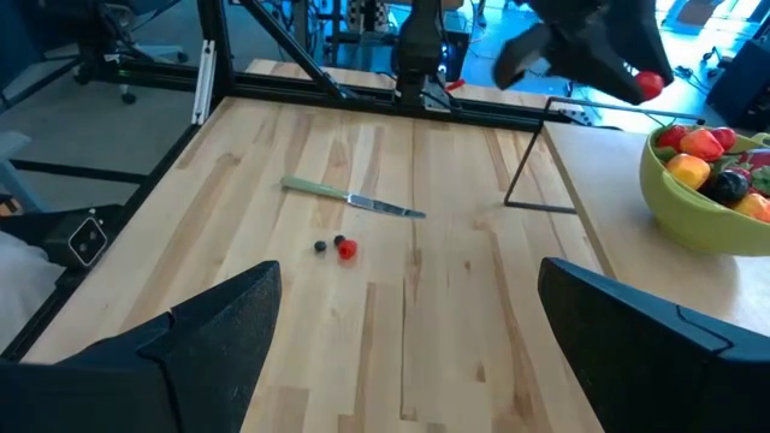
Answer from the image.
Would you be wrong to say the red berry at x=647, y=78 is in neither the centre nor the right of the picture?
yes

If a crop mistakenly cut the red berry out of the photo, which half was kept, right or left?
left

